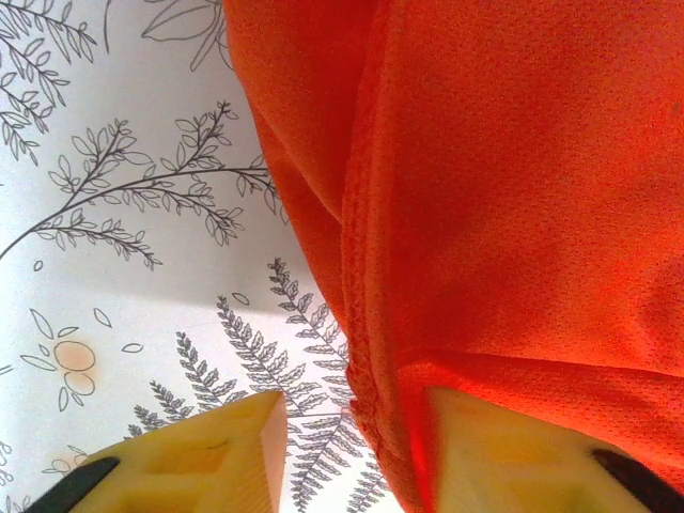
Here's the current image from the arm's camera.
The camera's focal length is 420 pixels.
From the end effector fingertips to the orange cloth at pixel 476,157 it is 6.1 centimetres.
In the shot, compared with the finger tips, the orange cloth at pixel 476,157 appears higher.
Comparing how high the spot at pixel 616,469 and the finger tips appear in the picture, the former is lower.
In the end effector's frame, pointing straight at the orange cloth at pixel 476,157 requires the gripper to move up.
